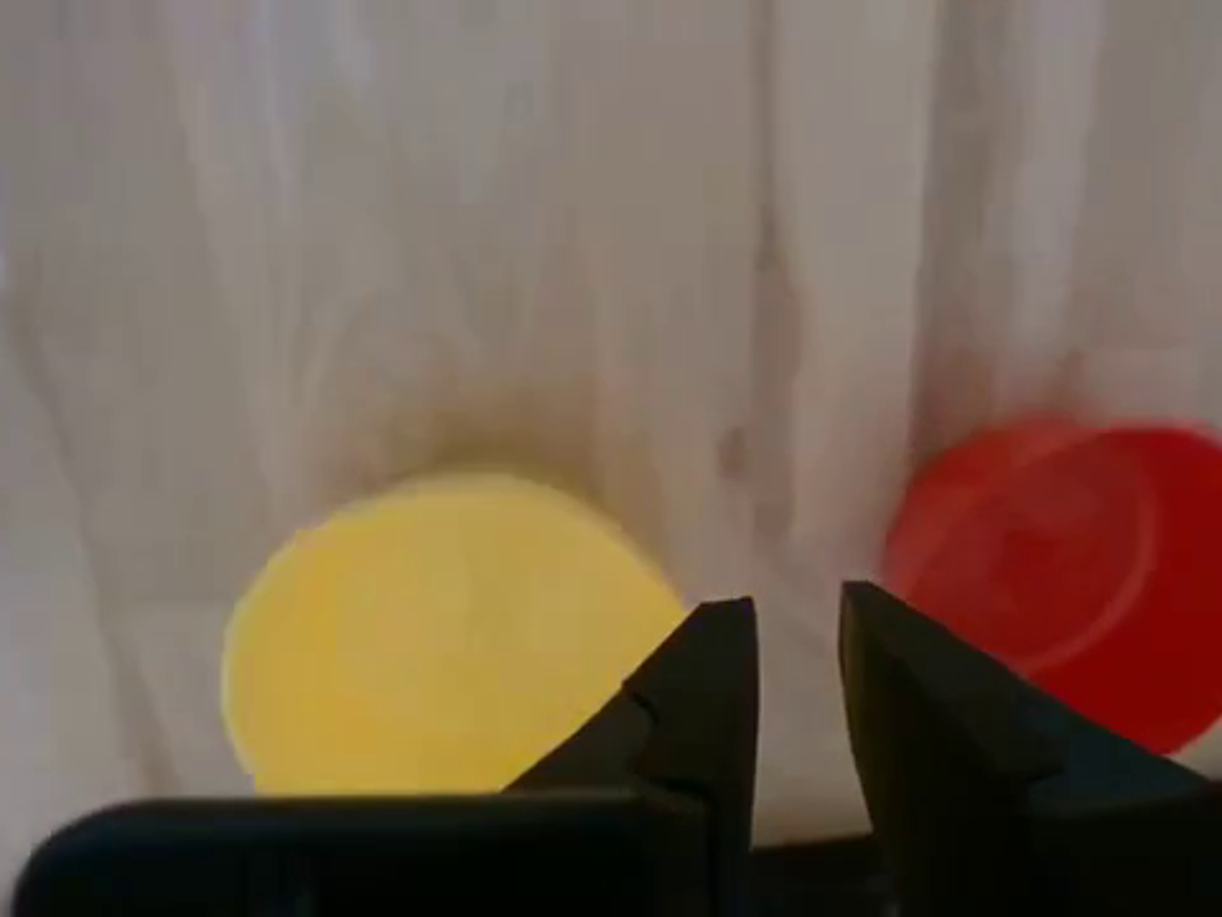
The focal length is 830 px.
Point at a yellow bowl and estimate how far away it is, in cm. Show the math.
Location: (451, 620)
Opposite edges: (253, 777), (590, 510)
Size in pixels = √((590 − 253)² + (777 − 510)²) = 430 px
Actual size ≈ 11.2 cm
Depth = focal length × actual size / size in pixels = 830 × 11.2 / 430 = 21.6 cm
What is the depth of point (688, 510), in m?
0.250
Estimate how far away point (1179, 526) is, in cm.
26.0
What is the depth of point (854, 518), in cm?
25.8
